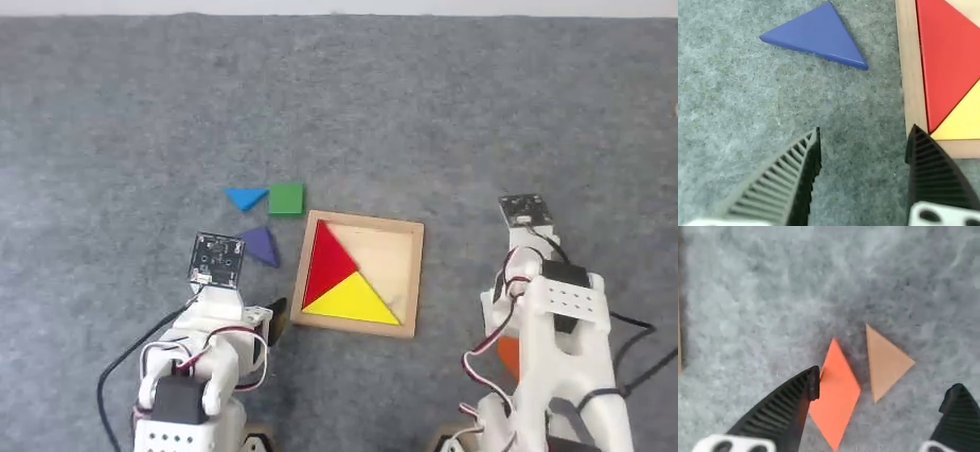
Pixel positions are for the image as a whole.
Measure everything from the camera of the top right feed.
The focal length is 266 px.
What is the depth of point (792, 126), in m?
0.130
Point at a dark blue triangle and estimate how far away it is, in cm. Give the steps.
Location: (817, 36)
Opposite edges: (813, 53), (828, 1)
Apparent size = √((828 − 813)² + (53 − 1)²) = 54 px
True size ≈ 2.7 cm
Distance = focal length × true size ÷ apparent size = 266 × 2.7 ÷ 54 = 13.3 cm
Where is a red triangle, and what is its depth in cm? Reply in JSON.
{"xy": [950, 47], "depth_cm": 13.3}
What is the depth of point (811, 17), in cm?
13.1
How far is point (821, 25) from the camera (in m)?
0.130
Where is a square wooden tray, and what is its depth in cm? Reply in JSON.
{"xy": [904, 47], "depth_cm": 13.2}
